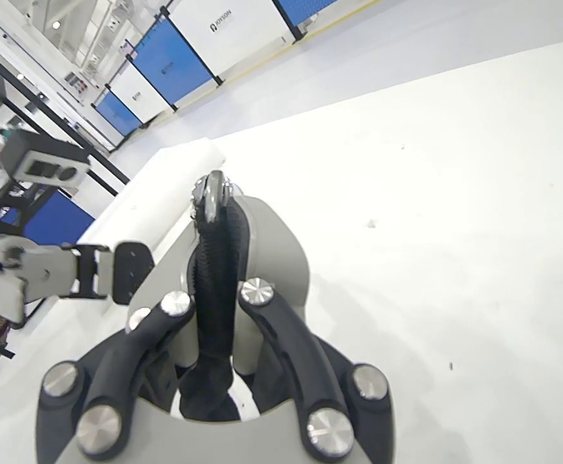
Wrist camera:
Of the spot @ (211,291) and the tabletop @ (467,183), is the latter farther from the camera?

Yes.

How far away from the viewer does pixel (269,160) sit?

~0.398 metres.

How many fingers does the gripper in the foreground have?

Two fingers

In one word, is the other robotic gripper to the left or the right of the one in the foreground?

Left

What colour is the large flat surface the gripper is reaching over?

White

If I'm looking through this camera, how far away is pixel (10,411)?

~0.358 metres.

